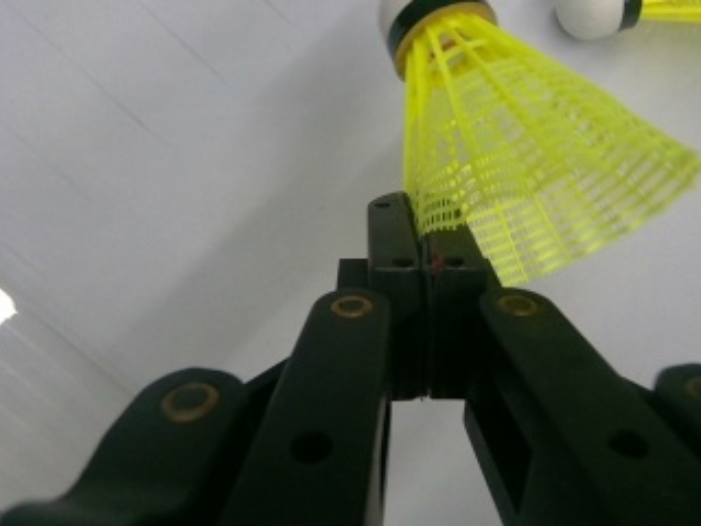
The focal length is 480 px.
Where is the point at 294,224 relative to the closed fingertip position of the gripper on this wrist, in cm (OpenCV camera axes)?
(-3.1, -0.9, 6.1)

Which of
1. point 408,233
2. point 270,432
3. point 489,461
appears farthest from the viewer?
point 408,233

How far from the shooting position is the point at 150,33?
6.55 inches

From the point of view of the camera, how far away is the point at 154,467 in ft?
0.175

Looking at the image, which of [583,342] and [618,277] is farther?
[618,277]

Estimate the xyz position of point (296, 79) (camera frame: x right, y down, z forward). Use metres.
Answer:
(-0.019, -0.064, 0.168)

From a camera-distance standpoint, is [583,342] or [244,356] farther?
[244,356]

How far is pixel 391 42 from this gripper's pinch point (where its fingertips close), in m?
0.049

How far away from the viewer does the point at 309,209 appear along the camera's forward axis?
16.8cm

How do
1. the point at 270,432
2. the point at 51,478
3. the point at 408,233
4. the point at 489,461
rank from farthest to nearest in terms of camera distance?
the point at 51,478 > the point at 408,233 > the point at 489,461 > the point at 270,432

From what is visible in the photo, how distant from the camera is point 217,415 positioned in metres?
0.061

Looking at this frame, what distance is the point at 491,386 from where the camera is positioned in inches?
3.02

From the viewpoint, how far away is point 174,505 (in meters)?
0.049

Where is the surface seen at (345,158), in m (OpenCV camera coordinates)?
(-0.002, -0.037, 0.169)

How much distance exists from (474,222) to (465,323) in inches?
1.07

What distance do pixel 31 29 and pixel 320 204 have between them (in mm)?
111

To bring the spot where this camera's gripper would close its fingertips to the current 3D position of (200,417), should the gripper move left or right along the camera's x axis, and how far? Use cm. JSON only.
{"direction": "left", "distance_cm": 3.1}

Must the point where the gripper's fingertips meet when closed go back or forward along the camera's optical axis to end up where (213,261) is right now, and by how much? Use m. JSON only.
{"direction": "forward", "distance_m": 0.059}

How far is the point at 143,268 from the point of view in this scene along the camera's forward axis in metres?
0.165

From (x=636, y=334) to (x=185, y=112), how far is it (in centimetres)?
18.3

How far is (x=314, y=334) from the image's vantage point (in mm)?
74

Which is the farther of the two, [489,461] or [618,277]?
[618,277]

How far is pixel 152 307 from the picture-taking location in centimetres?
16.5

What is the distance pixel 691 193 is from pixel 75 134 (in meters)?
0.224

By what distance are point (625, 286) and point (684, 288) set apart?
0.025m

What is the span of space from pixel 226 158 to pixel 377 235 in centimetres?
8.9

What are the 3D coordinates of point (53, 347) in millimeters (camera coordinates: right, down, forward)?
(-98, 28, 164)
